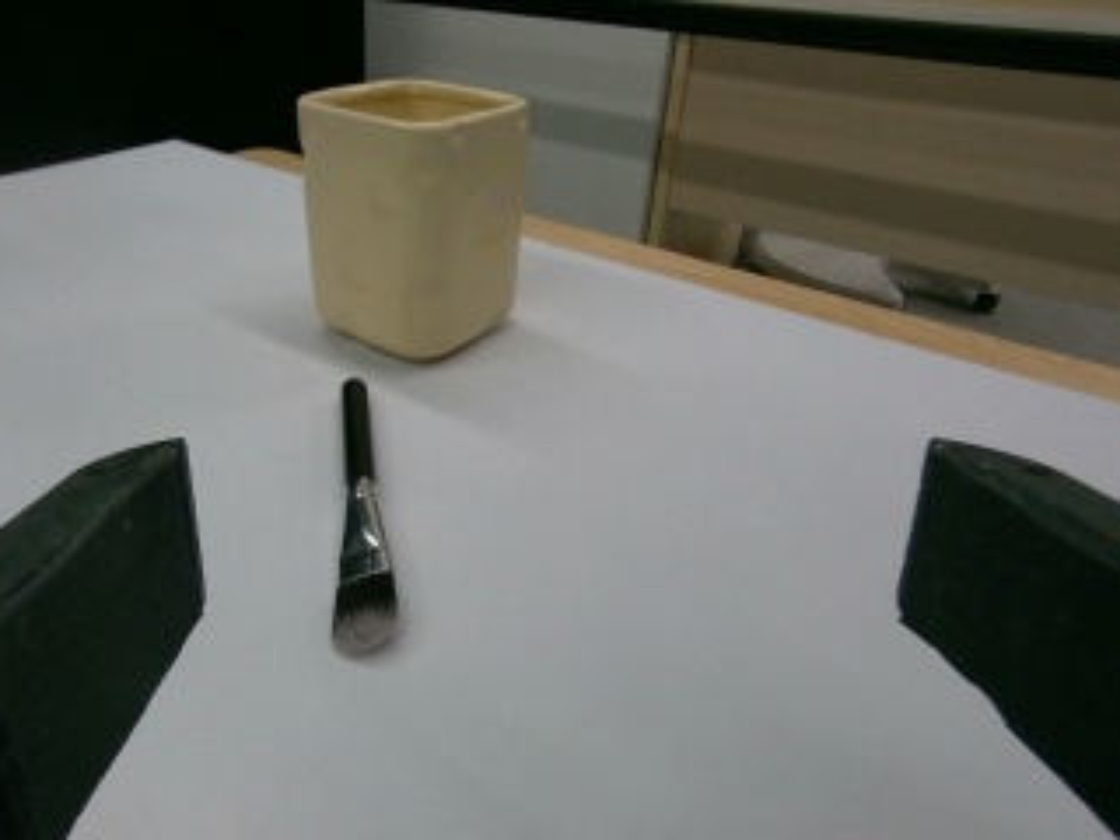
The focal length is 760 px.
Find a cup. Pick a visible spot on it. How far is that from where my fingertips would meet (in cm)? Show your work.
Where the fingertips would meet: pixel (541, 463), depth ≈ 11.2 cm
Cup: pixel (414, 145), depth ≈ 29.5 cm
Forward = object depth - fingertip depth = 29.5 - 11.2 = 18.3 cm
Right of the fingertips ≈ -3.5 cm
Down from the fingertips ≈ -11.3 cm
Total distance = sqrt(forward^2 + right^2 + down^2) = sqrt(18.3^2 + (-3.5)^2 + (-11.3)^2) = 21.8 cm
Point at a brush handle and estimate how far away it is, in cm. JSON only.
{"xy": [355, 393], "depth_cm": 31.4}
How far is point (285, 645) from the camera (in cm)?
21.6
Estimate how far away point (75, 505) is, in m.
0.07
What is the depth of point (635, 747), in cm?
19.2
